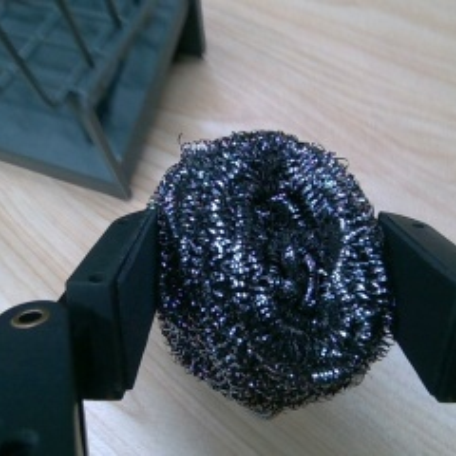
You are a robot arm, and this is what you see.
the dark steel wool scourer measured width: 0.049 metres
